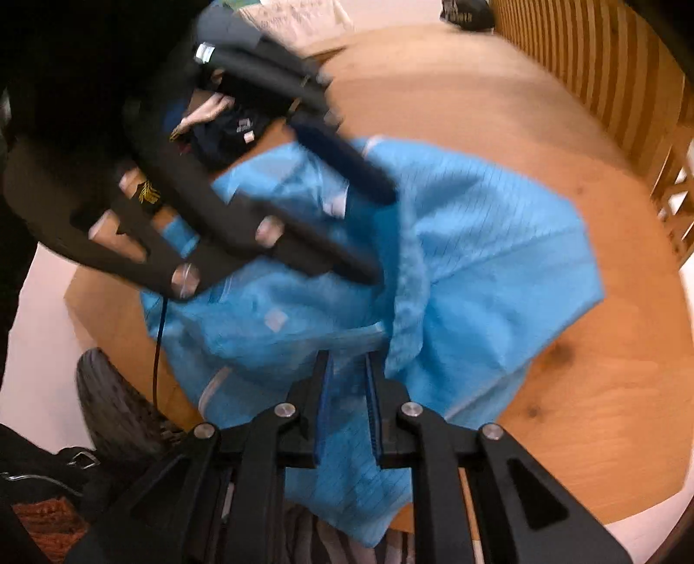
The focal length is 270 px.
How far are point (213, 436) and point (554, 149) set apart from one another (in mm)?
394

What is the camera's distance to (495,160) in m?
0.233

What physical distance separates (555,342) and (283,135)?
47.2 centimetres

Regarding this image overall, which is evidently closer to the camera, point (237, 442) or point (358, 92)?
point (237, 442)

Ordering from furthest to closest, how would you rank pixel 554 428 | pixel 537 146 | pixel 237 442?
pixel 537 146
pixel 554 428
pixel 237 442

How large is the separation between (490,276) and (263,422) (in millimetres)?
136

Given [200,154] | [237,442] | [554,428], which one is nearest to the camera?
[237,442]

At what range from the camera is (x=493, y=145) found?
245 millimetres

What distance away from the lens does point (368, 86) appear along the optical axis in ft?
1.389

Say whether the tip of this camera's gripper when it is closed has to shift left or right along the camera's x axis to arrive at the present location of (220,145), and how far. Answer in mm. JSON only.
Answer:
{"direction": "left", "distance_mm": 223}

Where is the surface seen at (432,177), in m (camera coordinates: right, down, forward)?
(0.056, -0.072, 0.158)

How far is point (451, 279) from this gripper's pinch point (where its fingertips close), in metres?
0.075

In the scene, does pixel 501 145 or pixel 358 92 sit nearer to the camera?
pixel 501 145

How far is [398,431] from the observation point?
0.237 ft

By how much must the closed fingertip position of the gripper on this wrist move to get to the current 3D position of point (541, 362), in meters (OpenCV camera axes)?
(0.128, 0.013, 0.008)

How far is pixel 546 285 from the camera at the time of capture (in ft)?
0.411

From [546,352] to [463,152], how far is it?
8.89 inches

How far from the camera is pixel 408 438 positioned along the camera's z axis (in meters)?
0.070

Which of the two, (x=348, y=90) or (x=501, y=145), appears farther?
(x=348, y=90)

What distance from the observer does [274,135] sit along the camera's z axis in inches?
16.25

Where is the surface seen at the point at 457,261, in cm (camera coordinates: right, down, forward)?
(6.5, -1.6, 14.8)

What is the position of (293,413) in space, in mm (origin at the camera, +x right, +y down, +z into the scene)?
(-17, 39, 75)

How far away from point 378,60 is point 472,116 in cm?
47.0

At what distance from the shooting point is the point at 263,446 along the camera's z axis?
0.201 feet

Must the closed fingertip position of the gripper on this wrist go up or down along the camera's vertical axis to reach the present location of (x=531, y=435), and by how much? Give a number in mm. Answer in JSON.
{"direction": "down", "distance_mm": 56}

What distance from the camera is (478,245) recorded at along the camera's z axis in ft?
0.480

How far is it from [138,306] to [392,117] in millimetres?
459
